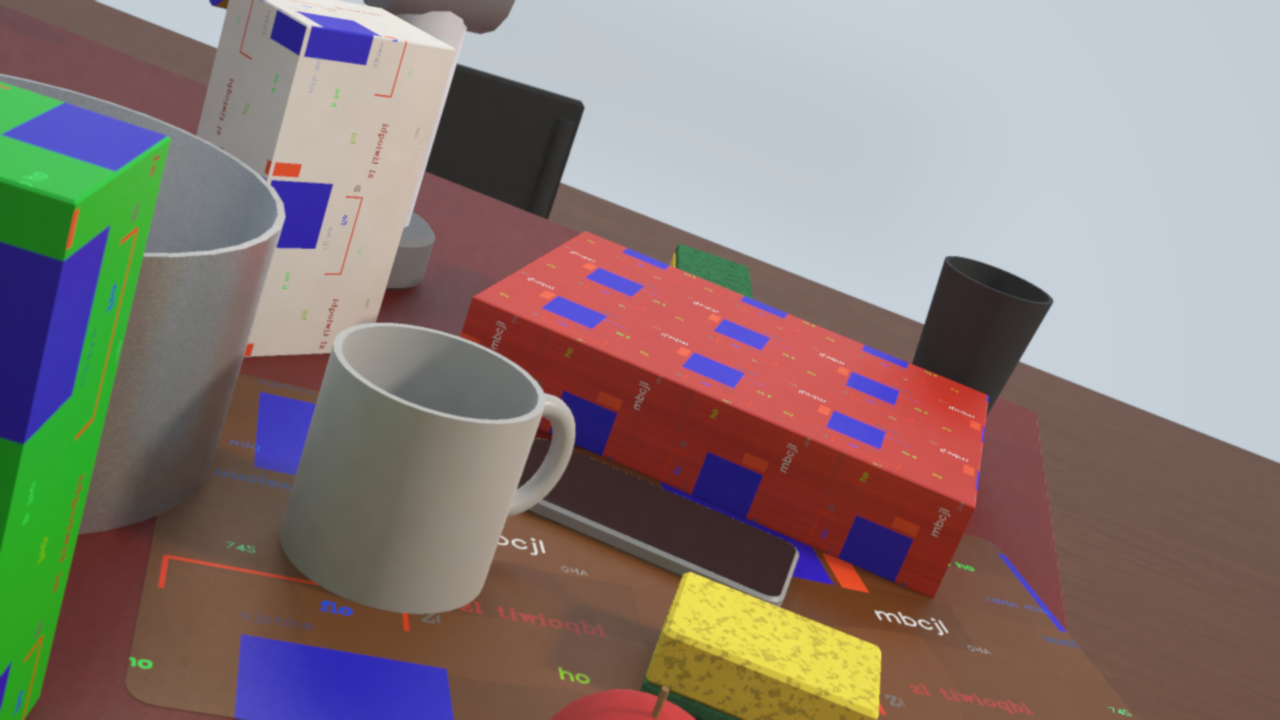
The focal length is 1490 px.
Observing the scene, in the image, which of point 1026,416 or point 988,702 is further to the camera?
point 1026,416

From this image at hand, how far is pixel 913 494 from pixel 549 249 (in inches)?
17.24

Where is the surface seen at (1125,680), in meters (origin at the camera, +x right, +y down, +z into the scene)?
(0.993, 0.656, 3.058)

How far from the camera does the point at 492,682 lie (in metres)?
0.558

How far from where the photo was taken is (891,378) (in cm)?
89.5

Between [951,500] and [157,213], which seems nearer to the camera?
[157,213]

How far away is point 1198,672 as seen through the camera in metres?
3.219

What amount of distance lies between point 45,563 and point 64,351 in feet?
0.268

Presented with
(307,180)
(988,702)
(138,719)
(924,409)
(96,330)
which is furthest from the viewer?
(924,409)

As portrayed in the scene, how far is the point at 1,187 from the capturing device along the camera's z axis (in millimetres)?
336

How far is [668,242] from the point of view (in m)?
5.067

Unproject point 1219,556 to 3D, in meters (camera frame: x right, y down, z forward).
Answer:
(1.540, 0.522, 3.972)

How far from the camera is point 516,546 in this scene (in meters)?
0.663

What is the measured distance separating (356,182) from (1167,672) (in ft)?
9.271

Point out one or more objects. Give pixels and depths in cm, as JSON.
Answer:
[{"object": "phone", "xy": [663, 527], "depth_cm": 71.1}, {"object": "mug", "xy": [414, 469], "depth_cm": 55.9}]

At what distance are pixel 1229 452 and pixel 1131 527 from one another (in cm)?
123.9

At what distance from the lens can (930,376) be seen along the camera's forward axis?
3.042 feet

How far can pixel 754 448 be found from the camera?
762 millimetres
